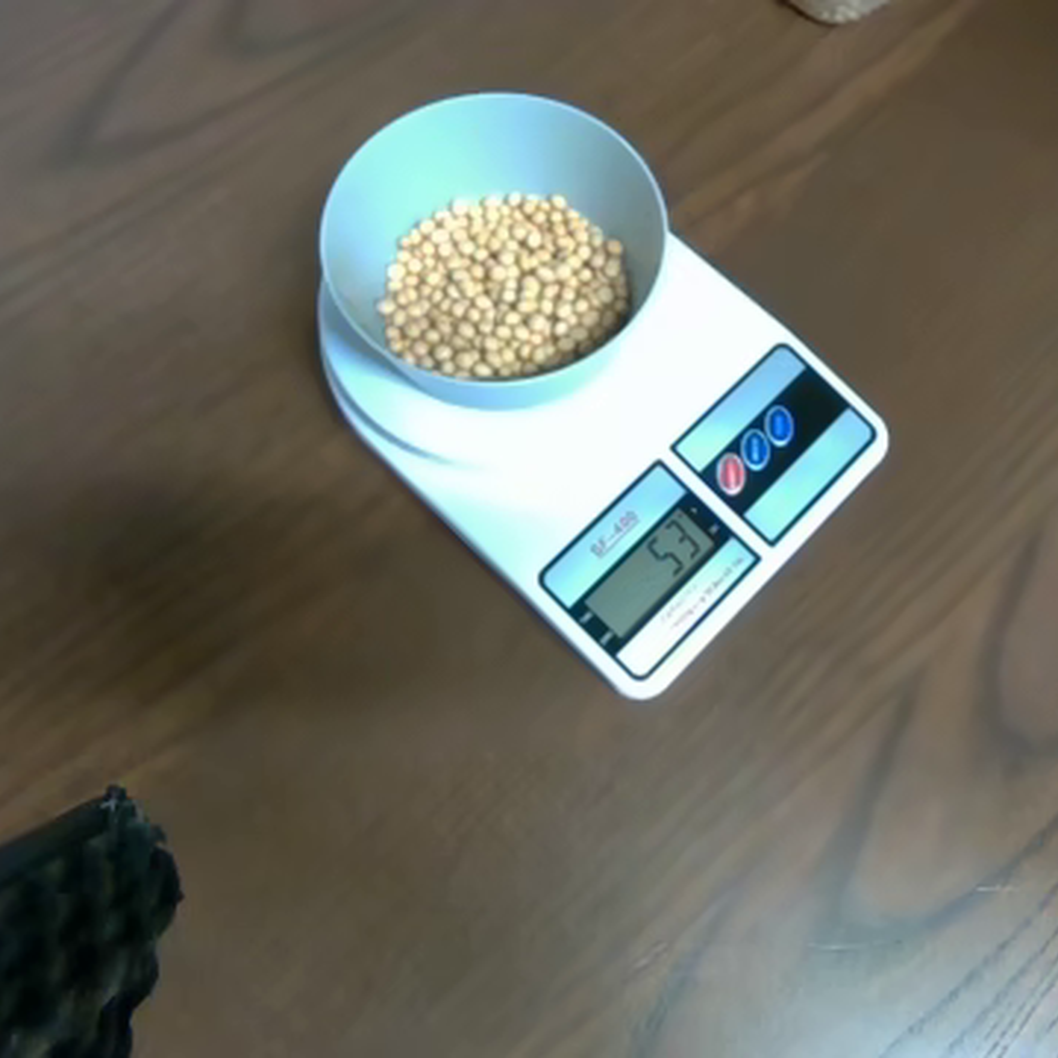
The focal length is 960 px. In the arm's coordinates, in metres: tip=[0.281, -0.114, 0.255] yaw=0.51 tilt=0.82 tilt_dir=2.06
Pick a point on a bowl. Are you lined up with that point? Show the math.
Bowl: at (480, 145)
Where the gripper would land, going straight down: (605, 884)
Gap right in the picture: about -0.052 m
Gap up in the picture: about 0.261 m
Picture right, in the arm's axes = (cos(yaw), sin(yaw)) = (cos(0.51), sin(0.51)) = (0.873, 0.488)
Picture up, in the arm's axes = (-sin(yaw), cos(yaw)) = (-0.488, 0.873)
Move = gap right * picture right + gap up * picture up = -0.052 * (0.873, 0.488) + 0.261 * (-0.488, 0.873) = (-0.173, 0.202) m
New position = tip + move = (0.281, -0.114) + (-0.173, 0.202) = (0.108, 0.088) m
Length of the move = sqrt((-0.173)^2 + 0.202^2) = 0.266 m
Lined up (within 0.02 m)? 0.266 >= 0.02, so no
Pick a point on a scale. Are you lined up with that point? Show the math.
Scale: at (636, 495)
Where the gripper would land, going straight down: (605, 884)
Gap right in the picture: about 0.009 m
Gap up in the picture: about 0.141 m
Picture right, in the arm's axes = (cos(yaw), sin(yaw)) = (cos(0.51), sin(0.51)) = (0.873, 0.488)
Picture up, in the arm's axes = (-sin(yaw), cos(yaw)) = (-0.488, 0.873)
Move = gap right * picture right + gap up * picture up = 0.009 * (0.873, 0.488) + 0.141 * (-0.488, 0.873) = (-0.061, 0.127) m
New position = tip + move = (0.281, -0.114) + (-0.061, 0.127) = (0.220, 0.013) m
Length of the move = sqrt((-0.061)^2 + 0.127^2) = 0.141 m
Lined up (within 0.02 m)? 0.141 >= 0.02, so no
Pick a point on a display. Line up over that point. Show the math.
Display: at (674, 548)
Where the gripper would land, going straight down: (605, 884)
Gap right in the picture: about 0.024 m
Gap up in the picture: about 0.121 m
Picture right, in the arm's axes = (cos(yaw), sin(yaw)) = (cos(0.51), sin(0.51)) = (0.873, 0.488)
Picture up, in the arm's axes = (-sin(yaw), cos(yaw)) = (-0.488, 0.873)
Move = gap right * picture right + gap up * picture up = 0.024 * (0.873, 0.488) + 0.121 * (-0.488, 0.873) = (-0.038, 0.117) m
New position = tip + move = (0.281, -0.114) + (-0.038, 0.117) = (0.243, 0.003) m
Length of the move = sqrt((-0.038)^2 + 0.117^2) = 0.123 m
Lined up before moving (within 0.02 m)? 0.123 >= 0.02, so no
